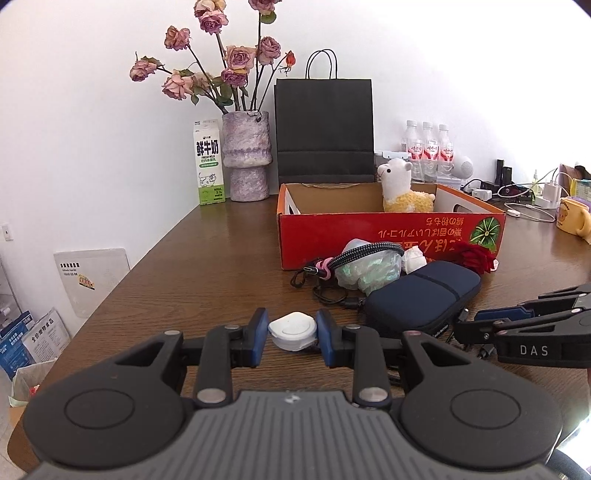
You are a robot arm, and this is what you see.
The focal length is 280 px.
Of the point at (x=352, y=193) and the point at (x=418, y=216), the camera is farther from the point at (x=352, y=193).
In terms of distance to the camera, between the point at (x=386, y=122) and the point at (x=273, y=270) the larger belongs to the point at (x=386, y=122).
Seen from the camera, the point at (x=334, y=108) lies at a depth of 0.643 meters.
Measured in 3D, the distance from the point at (x=352, y=193) to the point at (x=418, y=216) is 0.232 meters.
The point at (x=490, y=332) appears at a camera distance of 0.159 meters.
